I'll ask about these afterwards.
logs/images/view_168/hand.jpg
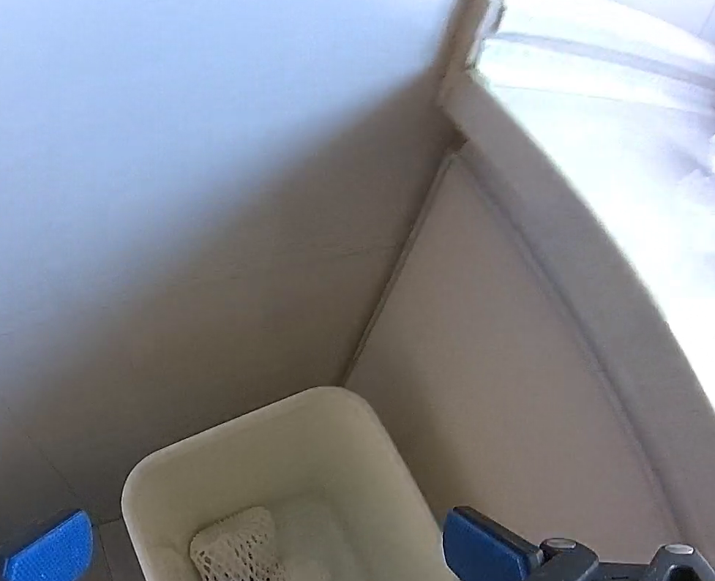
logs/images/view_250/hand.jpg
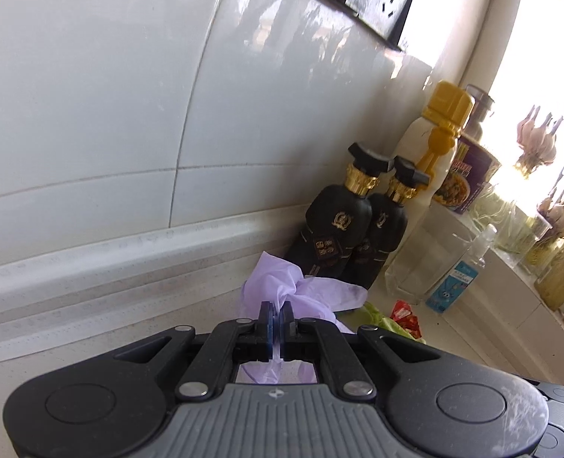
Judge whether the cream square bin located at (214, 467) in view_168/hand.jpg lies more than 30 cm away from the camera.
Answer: Yes.
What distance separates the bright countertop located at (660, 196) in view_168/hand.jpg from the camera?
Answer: 28.6 cm.
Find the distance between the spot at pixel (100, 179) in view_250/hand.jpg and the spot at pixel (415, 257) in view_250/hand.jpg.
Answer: 35.5 cm.
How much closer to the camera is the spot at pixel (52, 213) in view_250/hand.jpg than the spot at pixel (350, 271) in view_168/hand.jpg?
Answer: 33.3 cm.
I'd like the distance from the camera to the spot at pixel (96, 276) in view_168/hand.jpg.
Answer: 32.1 cm.
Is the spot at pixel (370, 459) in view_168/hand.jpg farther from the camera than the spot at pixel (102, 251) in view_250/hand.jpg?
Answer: Yes.
